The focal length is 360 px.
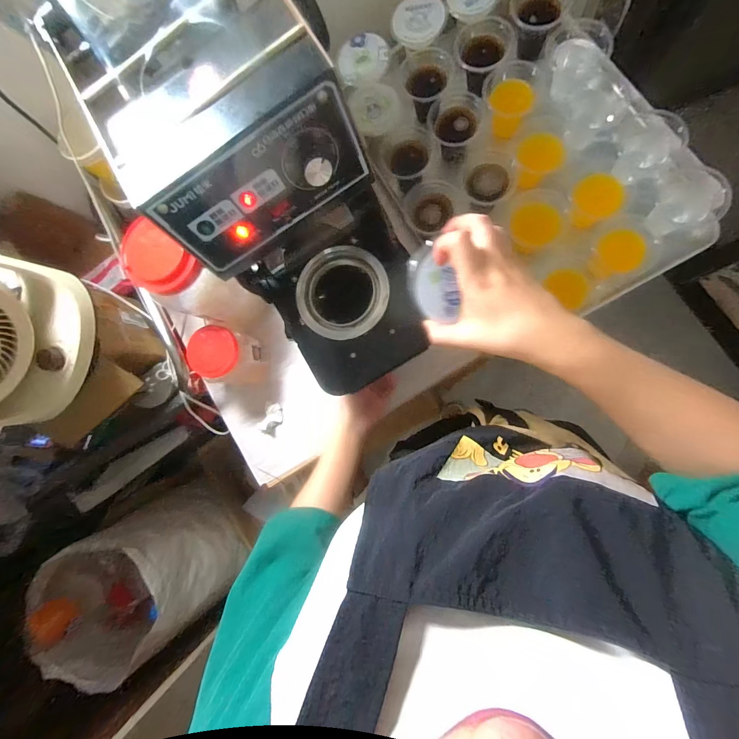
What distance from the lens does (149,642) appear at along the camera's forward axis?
74.9cm

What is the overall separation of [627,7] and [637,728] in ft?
4.784

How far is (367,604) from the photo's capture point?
238 mm

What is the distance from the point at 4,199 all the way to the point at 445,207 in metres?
0.787

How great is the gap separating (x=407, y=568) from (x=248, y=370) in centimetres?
53.7

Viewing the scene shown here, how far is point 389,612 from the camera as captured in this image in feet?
0.760

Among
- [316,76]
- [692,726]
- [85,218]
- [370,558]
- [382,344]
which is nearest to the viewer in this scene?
[692,726]

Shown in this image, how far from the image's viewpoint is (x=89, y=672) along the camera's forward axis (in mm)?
781

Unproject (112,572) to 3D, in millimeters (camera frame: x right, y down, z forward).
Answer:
(-588, 465, 824)

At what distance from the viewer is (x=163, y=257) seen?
21.28 inches

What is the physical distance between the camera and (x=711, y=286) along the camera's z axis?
1.204 metres

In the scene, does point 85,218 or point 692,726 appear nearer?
point 692,726

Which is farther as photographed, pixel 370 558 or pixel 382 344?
pixel 382 344

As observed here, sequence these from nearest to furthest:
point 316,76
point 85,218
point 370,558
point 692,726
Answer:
point 692,726 < point 370,558 < point 316,76 < point 85,218

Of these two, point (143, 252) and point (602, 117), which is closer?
point (143, 252)

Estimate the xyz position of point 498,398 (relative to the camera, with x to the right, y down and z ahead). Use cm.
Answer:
(48.1, 10.7, 134.6)

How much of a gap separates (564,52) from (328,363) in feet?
2.068

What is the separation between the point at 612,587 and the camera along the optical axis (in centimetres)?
20.4

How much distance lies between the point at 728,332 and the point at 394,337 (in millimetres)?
1405

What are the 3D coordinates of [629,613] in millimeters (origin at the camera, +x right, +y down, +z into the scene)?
(139, 130, 193)

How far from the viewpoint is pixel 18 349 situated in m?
0.509

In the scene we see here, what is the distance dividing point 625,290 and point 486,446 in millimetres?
407

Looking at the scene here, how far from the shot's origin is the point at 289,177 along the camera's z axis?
13.73 inches
